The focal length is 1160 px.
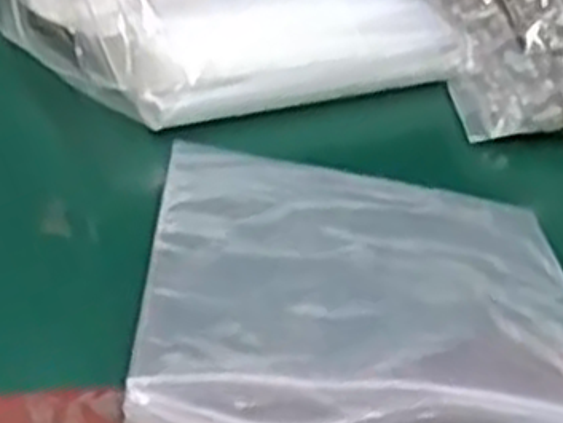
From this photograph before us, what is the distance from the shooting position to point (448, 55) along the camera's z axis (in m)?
0.530

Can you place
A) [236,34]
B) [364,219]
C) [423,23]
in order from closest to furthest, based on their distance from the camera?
[364,219]
[236,34]
[423,23]

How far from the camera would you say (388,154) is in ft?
1.707

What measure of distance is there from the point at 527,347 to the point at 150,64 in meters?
0.194

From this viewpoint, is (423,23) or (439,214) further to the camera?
(423,23)

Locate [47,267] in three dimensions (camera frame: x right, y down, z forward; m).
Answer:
(-0.164, 0.039, 0.814)

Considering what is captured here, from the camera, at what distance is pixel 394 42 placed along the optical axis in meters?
0.518

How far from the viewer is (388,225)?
1.396 ft

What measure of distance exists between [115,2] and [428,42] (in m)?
0.146

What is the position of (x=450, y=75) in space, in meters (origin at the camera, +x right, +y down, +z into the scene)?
(0.077, -0.062, 0.529)

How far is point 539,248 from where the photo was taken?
17.39 inches

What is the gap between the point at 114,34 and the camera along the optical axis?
18.41 inches

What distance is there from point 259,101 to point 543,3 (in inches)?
5.63

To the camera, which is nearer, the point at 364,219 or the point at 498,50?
the point at 364,219

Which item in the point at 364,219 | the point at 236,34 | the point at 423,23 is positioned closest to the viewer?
the point at 364,219

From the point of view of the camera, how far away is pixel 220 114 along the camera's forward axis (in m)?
0.483

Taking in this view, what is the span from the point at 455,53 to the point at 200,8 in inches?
4.82

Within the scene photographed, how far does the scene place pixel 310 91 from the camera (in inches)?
19.72

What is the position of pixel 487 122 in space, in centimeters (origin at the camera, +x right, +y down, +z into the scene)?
(9.1, -4.0, 51.6)

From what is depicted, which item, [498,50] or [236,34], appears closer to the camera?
[236,34]

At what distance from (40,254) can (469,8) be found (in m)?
0.372

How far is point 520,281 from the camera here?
40.5 cm

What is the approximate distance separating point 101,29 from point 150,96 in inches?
1.35
